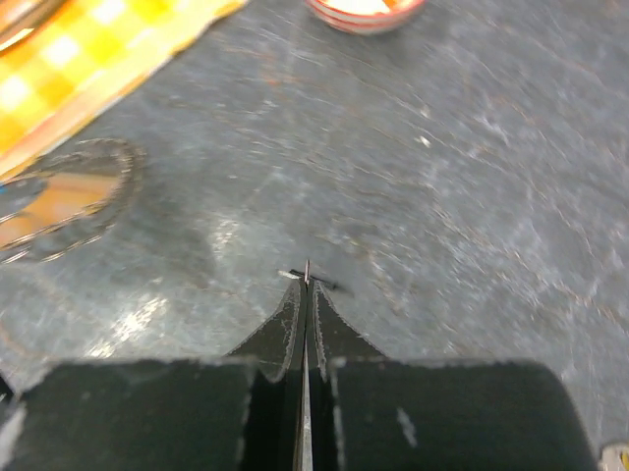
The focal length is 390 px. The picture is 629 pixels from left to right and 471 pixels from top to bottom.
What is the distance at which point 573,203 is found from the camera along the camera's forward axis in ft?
0.977

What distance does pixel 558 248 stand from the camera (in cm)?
29.1

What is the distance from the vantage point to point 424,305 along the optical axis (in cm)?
28.2

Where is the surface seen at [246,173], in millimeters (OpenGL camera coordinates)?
(-52, 50, -301)

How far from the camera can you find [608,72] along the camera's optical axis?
32.0 cm

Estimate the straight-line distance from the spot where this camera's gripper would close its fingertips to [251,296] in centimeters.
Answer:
14.3

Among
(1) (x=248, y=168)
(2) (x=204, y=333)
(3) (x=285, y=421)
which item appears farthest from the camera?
(1) (x=248, y=168)

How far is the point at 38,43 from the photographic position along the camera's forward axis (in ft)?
1.041

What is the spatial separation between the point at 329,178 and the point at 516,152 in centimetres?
15.1

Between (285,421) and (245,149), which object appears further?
(245,149)

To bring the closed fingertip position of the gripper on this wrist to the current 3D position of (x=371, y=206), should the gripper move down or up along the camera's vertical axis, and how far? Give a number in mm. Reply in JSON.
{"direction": "up", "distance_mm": 44}

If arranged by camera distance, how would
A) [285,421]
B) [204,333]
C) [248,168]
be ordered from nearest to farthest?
1. [285,421]
2. [204,333]
3. [248,168]

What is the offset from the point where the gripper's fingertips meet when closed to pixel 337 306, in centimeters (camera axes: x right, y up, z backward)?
(2.0, -3.1, -13.3)

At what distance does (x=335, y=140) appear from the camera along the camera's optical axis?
0.307m

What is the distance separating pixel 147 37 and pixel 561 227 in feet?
1.204

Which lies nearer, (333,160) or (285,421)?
(285,421)

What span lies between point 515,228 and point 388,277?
0.348ft

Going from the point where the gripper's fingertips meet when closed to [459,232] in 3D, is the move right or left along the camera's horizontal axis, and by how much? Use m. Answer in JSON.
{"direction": "right", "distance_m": 0.114}

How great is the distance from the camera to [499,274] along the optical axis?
287 mm

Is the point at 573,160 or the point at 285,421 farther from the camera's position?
the point at 573,160

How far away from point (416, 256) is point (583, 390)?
0.150 meters

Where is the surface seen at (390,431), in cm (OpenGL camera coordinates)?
(0.6, -1.6, -3.1)

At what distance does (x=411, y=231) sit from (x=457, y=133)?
0.090 metres

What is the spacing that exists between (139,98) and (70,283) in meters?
0.156

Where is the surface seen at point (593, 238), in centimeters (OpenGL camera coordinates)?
(21.6, -0.2, -29.2)

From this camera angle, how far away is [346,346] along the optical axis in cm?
8.6

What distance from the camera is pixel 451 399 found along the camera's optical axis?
32 mm
